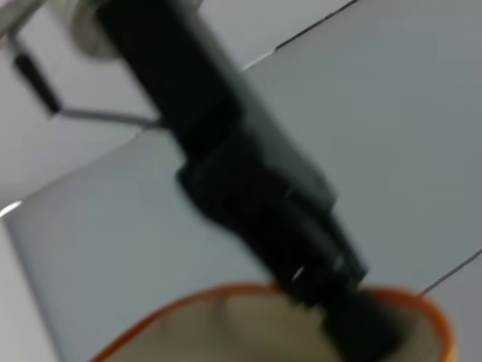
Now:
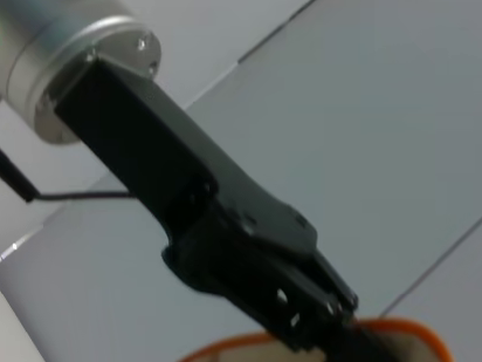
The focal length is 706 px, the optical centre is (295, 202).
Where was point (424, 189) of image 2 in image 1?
[446, 196]
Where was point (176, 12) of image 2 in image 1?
out of view
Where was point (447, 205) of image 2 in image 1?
[467, 216]
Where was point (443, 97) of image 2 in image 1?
[478, 108]
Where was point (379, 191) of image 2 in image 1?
[400, 193]
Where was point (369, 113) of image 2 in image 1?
[400, 114]
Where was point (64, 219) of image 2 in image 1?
[80, 180]
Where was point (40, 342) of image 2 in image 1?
[38, 297]
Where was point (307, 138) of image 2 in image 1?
[334, 131]
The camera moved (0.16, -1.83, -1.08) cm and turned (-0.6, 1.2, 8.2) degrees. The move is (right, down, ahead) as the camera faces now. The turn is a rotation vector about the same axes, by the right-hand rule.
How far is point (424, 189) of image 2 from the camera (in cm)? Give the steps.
Same point in image 1: (446, 196)
Lens distortion: small
Corrected for the turn = (446, 196) rotated by (0.6, -1.2, -8.2) degrees = (428, 168)
Disparity in y = 168 - 189 = -21 px
Pixels from centre = 168 - 202 = -34 px
Depth = (focal length × move down - pixels from centre × move ahead) / disparity = (706 × (-1.83) - (-34) × (-1.08)) / (-21) = (-1291.98 - 36.72) / (-21) = -1328.7 / (-21) = 63.3 cm
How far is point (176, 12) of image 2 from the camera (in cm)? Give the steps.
Same point in image 1: out of view, so can't triangulate
Depth ≈ 81.4 cm
